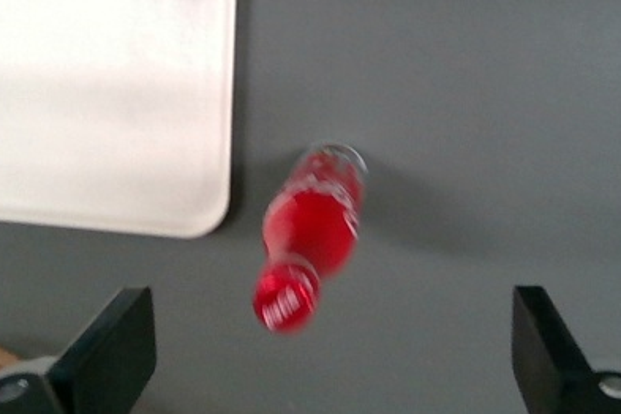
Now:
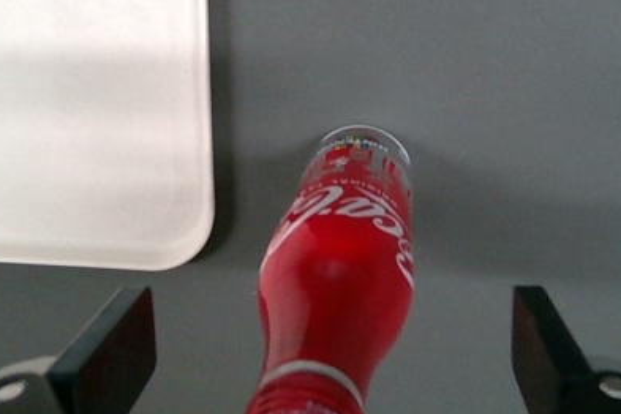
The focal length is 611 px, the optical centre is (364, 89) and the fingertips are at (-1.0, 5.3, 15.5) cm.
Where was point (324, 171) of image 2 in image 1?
[306, 169]
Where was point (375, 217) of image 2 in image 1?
[333, 191]
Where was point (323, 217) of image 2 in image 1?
[302, 189]
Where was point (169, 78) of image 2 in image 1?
[203, 102]
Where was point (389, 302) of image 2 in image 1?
[340, 244]
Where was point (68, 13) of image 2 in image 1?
[137, 55]
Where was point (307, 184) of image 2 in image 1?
[294, 176]
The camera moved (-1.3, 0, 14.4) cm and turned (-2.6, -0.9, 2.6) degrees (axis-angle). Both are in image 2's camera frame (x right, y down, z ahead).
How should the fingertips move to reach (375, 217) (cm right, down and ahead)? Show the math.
In image 1: (333, 191)
Lens distortion: small
Corrected for the turn = (333, 191) rotated by (2.6, 0.9, -2.6) degrees = (347, 164)
Parallax in y = 164 - 217 = -53 px
Pixels from centre = 164 - 89 = 75 px
Depth = (focal length * move down - pixels from centre * move ahead) / parallax = (611 * 0 - 75 * 14.4) / (-53) = (0 - 1080) / (-53) = -1080 / (-53) = 20.4 cm
Right of the camera = (x - centre x) * depth / focal length = (375 - 364) * 20.4 / 611 = 0.4 cm
Down from the camera = (y - centre y) * depth / focal length = (217 - 89) * 20.4 / 611 = 4.3 cm
Offset = (right, down, depth) - fingertips = (0.4, 4.3, 20.4) - (-1.0, 5.3, 15.5) = (1.4, -1.0, 4.9) cm
Is that point where the fingertips would close? no
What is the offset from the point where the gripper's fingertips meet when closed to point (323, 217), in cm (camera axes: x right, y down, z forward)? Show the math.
In image 1: (302, 189)
Lens distortion: small
Corrected for the turn = (302, 189) rotated by (2.6, 0.9, -2.6) degrees = (316, 163)
Parallax in y = 163 - 217 = -54 px
Pixels from centre = 163 - 89 = 74 px
Depth = (focal length * move down - pixels from centre * move ahead) / parallax = (611 * 0 - 74 * 14.4) / (-54) = (0 - 1065.6) / (-54) = -1065.6 / (-54) = 19.7 cm
Right of the camera = (x - centre x) * depth / focal length = (323 - 364) * 19.7 / 611 = -1.3 cm
Down from the camera = (y - centre y) * depth / focal length = (217 - 89) * 19.7 / 611 = 4.1 cm
Offset = (right, down, depth) - fingertips = (-1.3, 4.1, 19.7) - (-1.0, 5.3, 15.5) = (-0.3, -1.2, 4.2) cm
Is that point where the fingertips would close? no
